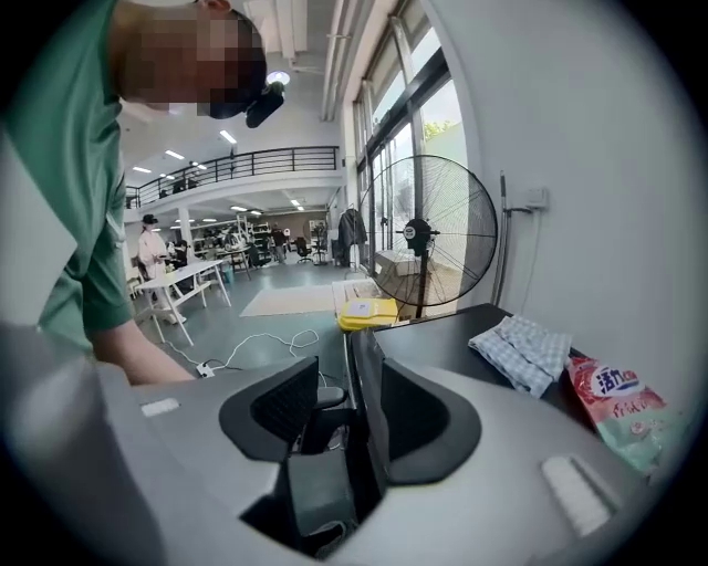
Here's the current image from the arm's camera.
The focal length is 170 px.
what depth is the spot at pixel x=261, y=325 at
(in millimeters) About 1830 mm
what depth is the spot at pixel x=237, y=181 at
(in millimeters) About 3918 mm
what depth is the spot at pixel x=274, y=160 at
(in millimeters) About 4034 mm
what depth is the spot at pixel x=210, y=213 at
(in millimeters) About 4996 mm
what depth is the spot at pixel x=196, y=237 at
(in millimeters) About 4306 mm
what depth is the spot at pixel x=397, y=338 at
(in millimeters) About 354 mm
